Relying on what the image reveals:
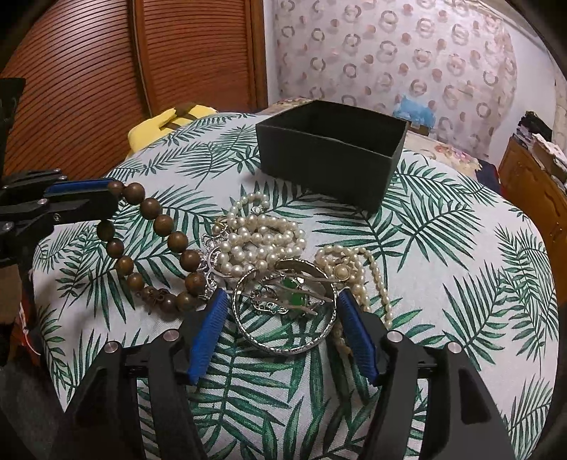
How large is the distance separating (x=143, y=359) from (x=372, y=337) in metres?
0.091

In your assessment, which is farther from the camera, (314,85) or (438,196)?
(314,85)

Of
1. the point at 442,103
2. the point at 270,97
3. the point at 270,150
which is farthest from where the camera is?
the point at 270,97

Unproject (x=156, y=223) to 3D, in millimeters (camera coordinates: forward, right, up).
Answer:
(121, -79, 9)

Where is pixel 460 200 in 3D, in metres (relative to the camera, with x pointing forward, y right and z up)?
(0.192, 0.210, 0.045)

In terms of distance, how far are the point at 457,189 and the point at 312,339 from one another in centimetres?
25.0

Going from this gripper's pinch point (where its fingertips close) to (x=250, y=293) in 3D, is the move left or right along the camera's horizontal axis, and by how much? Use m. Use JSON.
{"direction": "left", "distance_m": 0.021}

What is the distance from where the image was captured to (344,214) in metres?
0.181

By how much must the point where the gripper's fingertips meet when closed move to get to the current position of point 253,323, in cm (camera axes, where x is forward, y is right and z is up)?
(-0.5, -1.9, -1.5)

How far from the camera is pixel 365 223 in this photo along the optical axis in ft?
0.569

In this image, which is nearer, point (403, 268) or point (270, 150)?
point (403, 268)

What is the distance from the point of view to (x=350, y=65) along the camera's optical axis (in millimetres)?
1434

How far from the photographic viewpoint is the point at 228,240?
14.1 centimetres

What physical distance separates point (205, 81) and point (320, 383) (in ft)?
3.911

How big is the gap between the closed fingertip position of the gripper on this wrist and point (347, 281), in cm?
4.0

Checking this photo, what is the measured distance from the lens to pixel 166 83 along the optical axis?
2.139ft

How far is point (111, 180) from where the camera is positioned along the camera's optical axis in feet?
0.335

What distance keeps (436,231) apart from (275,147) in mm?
168

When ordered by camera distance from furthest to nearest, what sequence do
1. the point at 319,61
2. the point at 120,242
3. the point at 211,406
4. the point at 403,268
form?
the point at 319,61
the point at 403,268
the point at 120,242
the point at 211,406

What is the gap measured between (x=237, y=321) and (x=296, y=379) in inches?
1.84

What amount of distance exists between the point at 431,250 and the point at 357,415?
0.448 feet

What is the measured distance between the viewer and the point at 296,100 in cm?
125.1

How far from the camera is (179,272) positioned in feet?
0.492

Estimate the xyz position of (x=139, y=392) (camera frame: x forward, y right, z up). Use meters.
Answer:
(0.089, -0.090, -0.097)

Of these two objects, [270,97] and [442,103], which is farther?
[270,97]

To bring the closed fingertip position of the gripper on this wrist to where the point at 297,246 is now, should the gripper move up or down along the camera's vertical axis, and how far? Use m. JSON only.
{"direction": "up", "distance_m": 0.031}

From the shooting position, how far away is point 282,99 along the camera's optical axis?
6.618 feet
